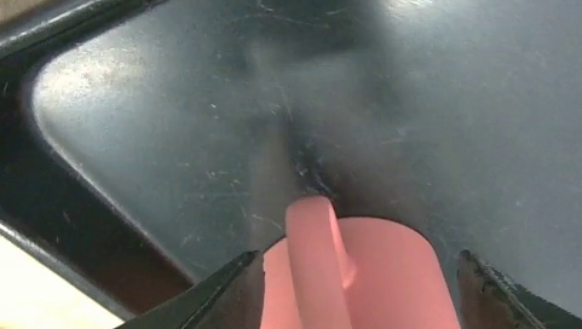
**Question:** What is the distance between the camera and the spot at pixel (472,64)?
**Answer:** 6.2 in.

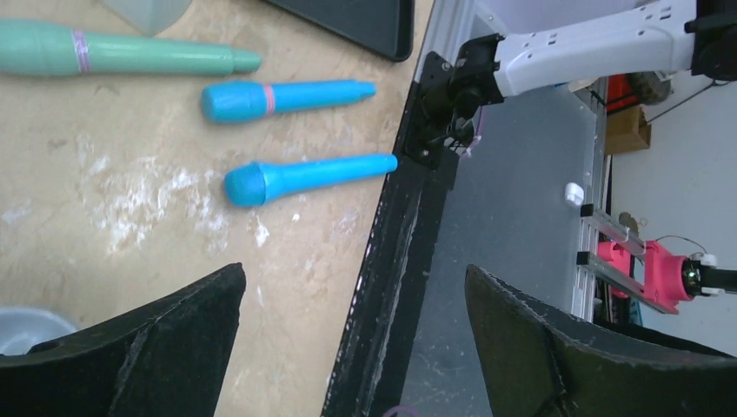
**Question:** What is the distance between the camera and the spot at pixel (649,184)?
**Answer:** 90.8 in.

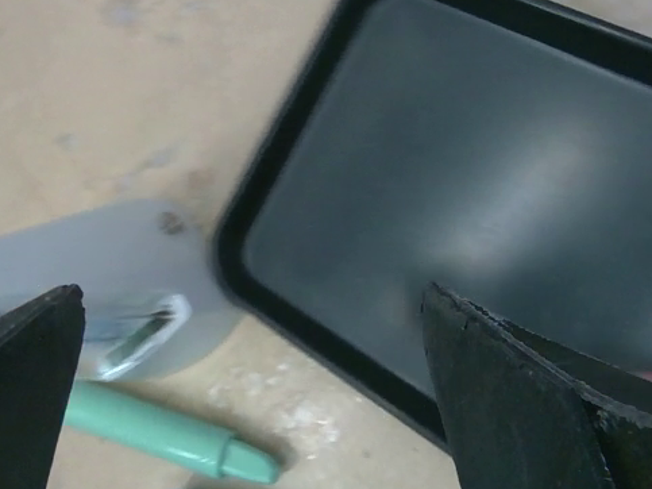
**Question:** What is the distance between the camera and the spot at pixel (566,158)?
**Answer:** 13.5 in.

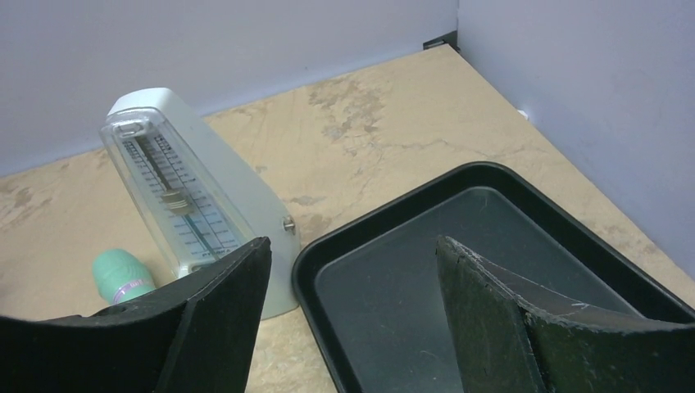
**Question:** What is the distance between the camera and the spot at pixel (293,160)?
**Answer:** 18.3 in.

